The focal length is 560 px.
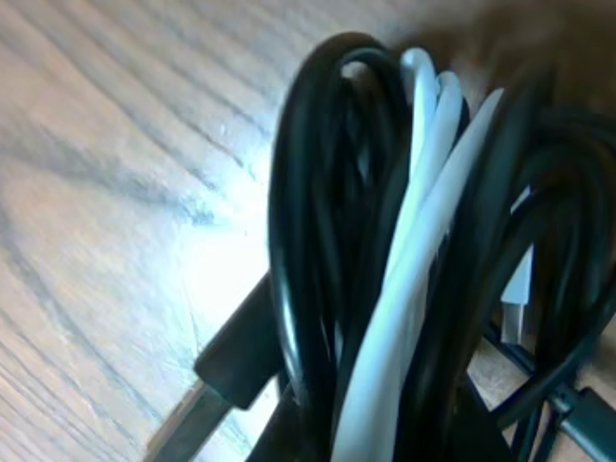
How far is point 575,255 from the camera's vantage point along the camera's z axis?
0.371 feet

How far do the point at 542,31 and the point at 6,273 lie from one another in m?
0.177

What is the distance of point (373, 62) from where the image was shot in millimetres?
105

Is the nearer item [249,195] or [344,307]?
[344,307]

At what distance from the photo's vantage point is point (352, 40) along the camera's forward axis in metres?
0.102

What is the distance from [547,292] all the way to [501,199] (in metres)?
0.053

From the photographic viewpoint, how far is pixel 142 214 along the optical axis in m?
0.167

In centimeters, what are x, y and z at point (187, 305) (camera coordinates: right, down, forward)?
(-3.5, 2.2, 17.0)

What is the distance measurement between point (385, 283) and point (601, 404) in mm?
72

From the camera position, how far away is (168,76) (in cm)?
15.3

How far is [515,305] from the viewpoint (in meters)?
0.124

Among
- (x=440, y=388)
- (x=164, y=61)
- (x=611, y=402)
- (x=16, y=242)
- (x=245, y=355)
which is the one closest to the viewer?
(x=440, y=388)

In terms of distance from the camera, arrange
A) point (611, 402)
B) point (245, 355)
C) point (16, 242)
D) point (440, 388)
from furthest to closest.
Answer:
point (16, 242) → point (611, 402) → point (245, 355) → point (440, 388)

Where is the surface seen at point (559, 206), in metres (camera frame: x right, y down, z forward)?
(0.048, -0.005, 0.102)

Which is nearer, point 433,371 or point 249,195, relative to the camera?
point 433,371

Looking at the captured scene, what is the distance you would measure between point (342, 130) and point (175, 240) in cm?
8.2

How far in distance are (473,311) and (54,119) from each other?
14.1 centimetres

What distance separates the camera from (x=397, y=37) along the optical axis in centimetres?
12.7

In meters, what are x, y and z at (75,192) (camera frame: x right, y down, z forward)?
(-0.069, -0.012, 0.174)

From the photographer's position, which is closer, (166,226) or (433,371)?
(433,371)

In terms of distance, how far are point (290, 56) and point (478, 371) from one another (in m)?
0.092

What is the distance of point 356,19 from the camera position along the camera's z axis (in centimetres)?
13.0

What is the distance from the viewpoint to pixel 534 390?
0.392 feet
